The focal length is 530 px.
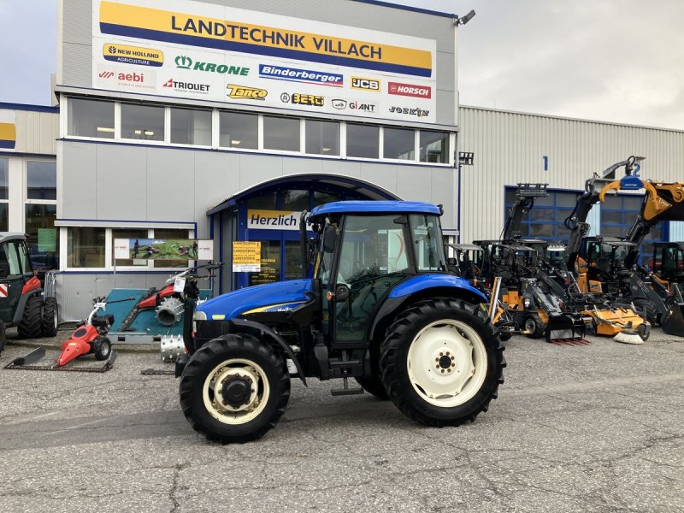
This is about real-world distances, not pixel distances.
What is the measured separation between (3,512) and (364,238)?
3.61 m

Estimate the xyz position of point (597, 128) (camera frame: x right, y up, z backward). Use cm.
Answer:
(1069, 535, -2216)

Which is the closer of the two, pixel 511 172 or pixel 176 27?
pixel 176 27

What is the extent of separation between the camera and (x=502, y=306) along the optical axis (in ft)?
39.0

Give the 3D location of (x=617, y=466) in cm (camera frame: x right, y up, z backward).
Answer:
(224, -170, -429)

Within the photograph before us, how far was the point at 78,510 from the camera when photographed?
3520 mm

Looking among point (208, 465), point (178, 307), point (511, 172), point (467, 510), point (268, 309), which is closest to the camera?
point (467, 510)

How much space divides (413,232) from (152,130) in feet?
32.2

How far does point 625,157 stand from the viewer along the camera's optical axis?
2239 cm

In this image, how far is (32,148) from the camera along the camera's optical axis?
16.8 meters

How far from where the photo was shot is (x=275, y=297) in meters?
5.36

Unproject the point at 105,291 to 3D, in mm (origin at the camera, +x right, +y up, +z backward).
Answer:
(-5635, -825, -12609)

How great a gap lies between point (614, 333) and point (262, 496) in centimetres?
1047

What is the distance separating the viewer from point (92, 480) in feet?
13.2

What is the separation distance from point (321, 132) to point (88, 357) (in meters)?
8.54

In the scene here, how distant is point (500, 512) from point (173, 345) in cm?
624

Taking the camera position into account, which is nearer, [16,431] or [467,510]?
[467,510]

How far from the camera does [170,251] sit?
1245cm

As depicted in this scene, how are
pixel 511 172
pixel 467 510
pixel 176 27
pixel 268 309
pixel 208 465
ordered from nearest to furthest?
pixel 467 510 → pixel 208 465 → pixel 268 309 → pixel 176 27 → pixel 511 172

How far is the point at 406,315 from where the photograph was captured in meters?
5.25

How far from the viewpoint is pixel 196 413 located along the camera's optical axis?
466 cm

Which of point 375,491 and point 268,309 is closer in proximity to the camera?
point 375,491

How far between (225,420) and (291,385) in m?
2.33
